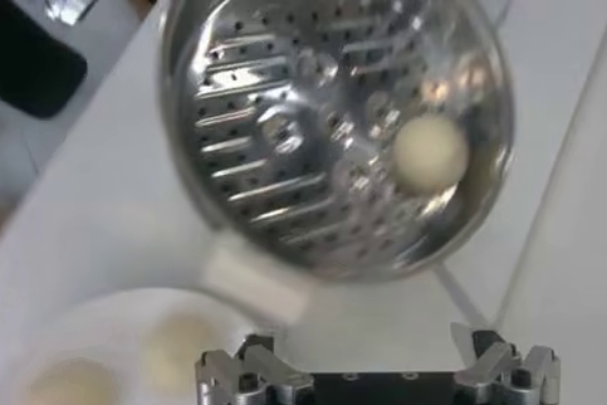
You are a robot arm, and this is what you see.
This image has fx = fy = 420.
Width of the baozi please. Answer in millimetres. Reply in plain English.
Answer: The estimated width of the baozi is 68 mm.
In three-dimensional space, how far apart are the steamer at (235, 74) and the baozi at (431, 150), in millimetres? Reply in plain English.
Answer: Between the steamer and the baozi, the distance is 187 mm.
